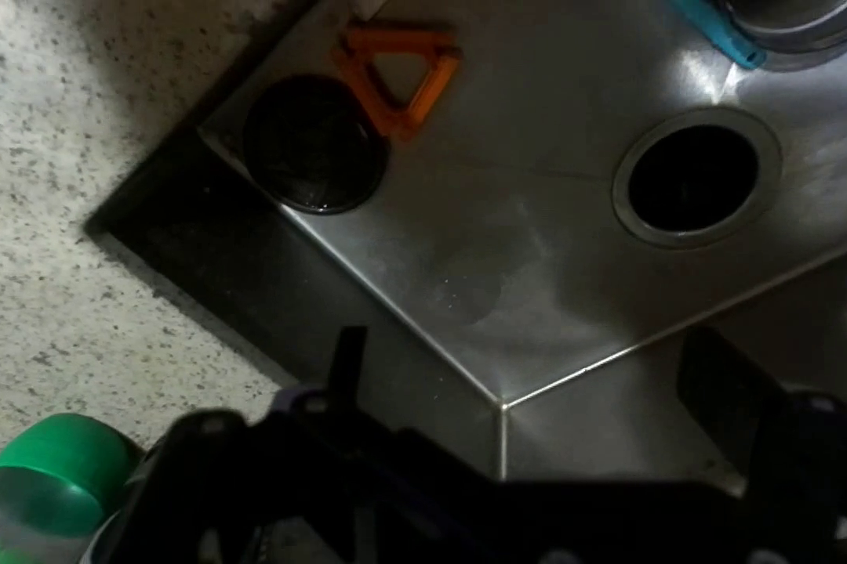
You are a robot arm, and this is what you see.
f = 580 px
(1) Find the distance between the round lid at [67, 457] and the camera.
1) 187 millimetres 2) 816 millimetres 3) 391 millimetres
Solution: 3)
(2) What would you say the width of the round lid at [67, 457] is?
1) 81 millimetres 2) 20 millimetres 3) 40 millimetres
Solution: 1)
